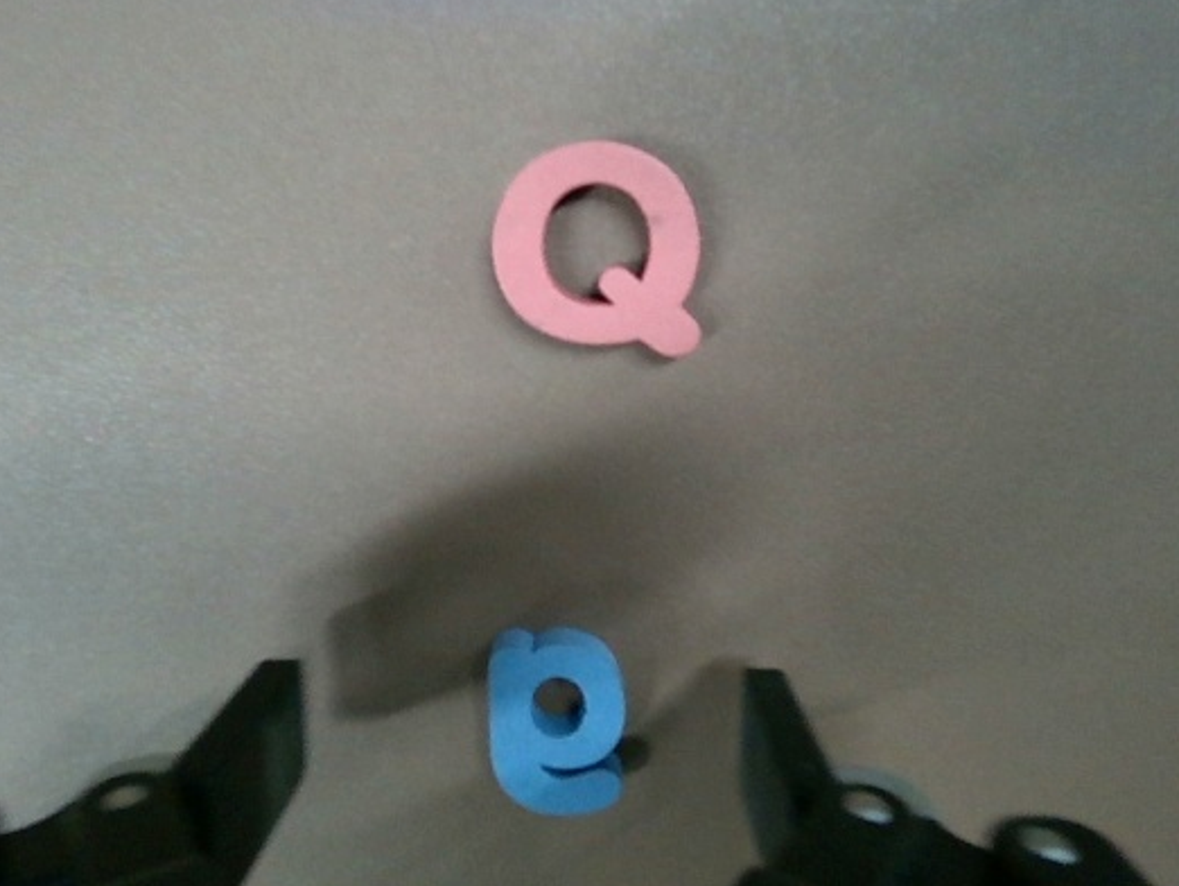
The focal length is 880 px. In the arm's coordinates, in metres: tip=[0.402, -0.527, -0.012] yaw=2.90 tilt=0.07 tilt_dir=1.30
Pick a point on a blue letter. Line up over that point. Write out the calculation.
Blue letter: pixel (556, 765)
Spot straight below the gripper: (521, 720)
Gap right in the image ~ 0.007 m
Gap up in the image ~ -0.003 m
Image right, in the arm's axes = (cos(yaw), sin(yaw)) = (cos(2.90), sin(2.90)) = (-0.971, 0.239)
Image up, in the arm's axes = (-sin(yaw), cos(yaw)) = (-0.239, -0.971)
Move = gap right * image right + gap up * image up = 0.007 * (-0.971, 0.239) + (-0.003) * (-0.239, -0.971) = (-0.006, 0.005) m
Goal = tip + move = (0.402, -0.527) + (-0.006, 0.005) = (0.396, -0.522) m
Length of the move = sqrt((-0.006)**2 + 0.005**2) = 0.008 m
Already lined up (within 0.02 m)? 0.008 < 0.02, so yes
